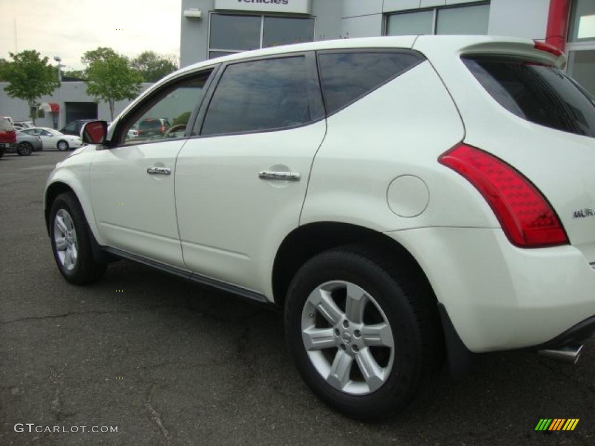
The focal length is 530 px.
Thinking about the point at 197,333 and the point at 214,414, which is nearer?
the point at 214,414

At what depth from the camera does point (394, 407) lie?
2252mm

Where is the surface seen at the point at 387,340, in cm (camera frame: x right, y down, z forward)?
(37, 49, 222)

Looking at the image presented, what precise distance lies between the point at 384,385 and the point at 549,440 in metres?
0.77

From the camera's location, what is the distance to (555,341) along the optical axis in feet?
6.61

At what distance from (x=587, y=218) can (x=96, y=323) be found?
119 inches

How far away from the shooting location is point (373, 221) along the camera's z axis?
2191 millimetres

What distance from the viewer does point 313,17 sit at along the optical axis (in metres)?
13.6

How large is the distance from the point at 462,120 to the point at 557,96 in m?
0.61

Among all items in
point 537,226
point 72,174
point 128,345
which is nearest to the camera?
point 537,226

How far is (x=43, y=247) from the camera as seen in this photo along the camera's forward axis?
5895 millimetres

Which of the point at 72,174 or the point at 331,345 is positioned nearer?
the point at 331,345

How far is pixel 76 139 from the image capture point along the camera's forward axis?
30.1 m

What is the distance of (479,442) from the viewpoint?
90.5 inches

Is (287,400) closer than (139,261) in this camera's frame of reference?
Yes

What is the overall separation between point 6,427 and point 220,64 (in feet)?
7.37

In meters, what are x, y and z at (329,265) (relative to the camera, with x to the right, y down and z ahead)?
(0.14, 0.19, 2.37)

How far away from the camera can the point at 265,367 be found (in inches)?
119

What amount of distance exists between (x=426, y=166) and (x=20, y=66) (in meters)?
46.6

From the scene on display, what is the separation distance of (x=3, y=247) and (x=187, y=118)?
3686mm

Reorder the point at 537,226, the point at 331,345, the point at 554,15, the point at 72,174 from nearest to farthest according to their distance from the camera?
the point at 537,226, the point at 331,345, the point at 72,174, the point at 554,15

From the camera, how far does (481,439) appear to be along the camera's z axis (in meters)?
2.33

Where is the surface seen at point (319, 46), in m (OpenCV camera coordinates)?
(0.12, -0.92, 2.77)
